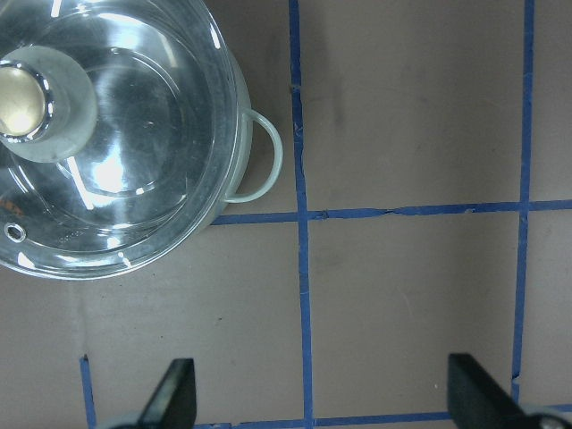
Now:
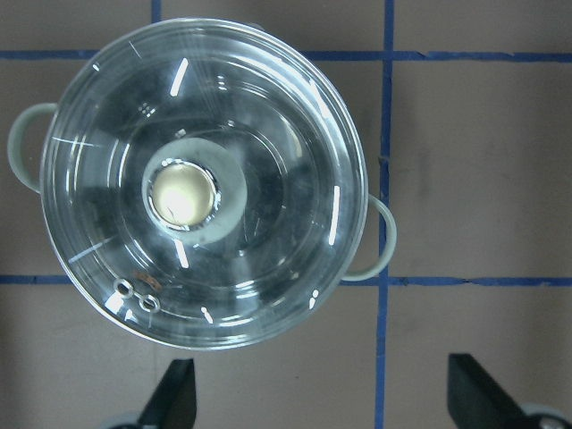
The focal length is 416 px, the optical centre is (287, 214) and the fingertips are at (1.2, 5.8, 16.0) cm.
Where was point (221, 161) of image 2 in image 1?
[64, 69]
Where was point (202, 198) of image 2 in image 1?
[34, 106]
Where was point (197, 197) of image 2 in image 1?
[27, 104]
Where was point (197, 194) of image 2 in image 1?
[28, 101]
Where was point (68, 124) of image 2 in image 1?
out of view
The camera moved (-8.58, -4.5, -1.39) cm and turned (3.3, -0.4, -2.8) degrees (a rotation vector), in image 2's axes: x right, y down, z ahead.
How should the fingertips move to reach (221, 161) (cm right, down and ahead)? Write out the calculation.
Match in image 1: (64, 69)
Lens distortion: small
Without the rotation = (64, 69) rotated by (-3.3, 0.4, 2.8) degrees = (78, 86)
Disparity in x = 78 - 221 = -143 px
Pixels from centre = 78 - 287 = -209 px
Depth = (focal length × move right - pixels from centre × move ahead) / disparity = (416 × (-8.58) - (-209) × (-1.39)) / (-143) = (-3569.28 - 290.51) / (-143) = -3859.79 / (-143) = 27.0 cm
Right of the camera = (x - centre x) × depth / focal length = (221 - 287) × 27.0 / 416 = -4.3 cm
Down from the camera = (y - centre y) × depth / focal length = (161 - 214) × 27.0 / 416 = -3.4 cm
Offset = (right, down, depth) - fingertips = (-4.3, -3.4, 27.0) - (1.2, 5.8, 16.0) = (-5.5, -9.2, 11.0) cm
If I closed now, would that point be between the fingertips? no
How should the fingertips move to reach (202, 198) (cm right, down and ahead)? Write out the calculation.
Match in image 1: (34, 106)
Lens distortion: small
Without the rotation = (34, 106) rotated by (-3.3, 0.4, 2.8) degrees = (46, 120)
Disparity in x = 46 - 202 = -156 px
Pixels from centre = 46 - 287 = -241 px
Depth = (focal length × move right - pixels from centre × move ahead) / disparity = (416 × (-8.58) - (-241) × (-1.39)) / (-156) = (-3569.28 - 334.99) / (-156) = -3904.27 / (-156) = 25.0 cm
Right of the camera = (x - centre x) × depth / focal length = (202 - 287) × 25.0 / 416 = -5.1 cm
Down from the camera = (y - centre y) × depth / focal length = (198 - 214) × 25.0 / 416 = -1.0 cm
Offset = (right, down, depth) - fingertips = (-5.1, -1.0, 25.0) - (1.2, 5.8, 16.0) = (-6.3, -6.8, 9.0) cm
If I closed now, would that point be between the fingertips? no
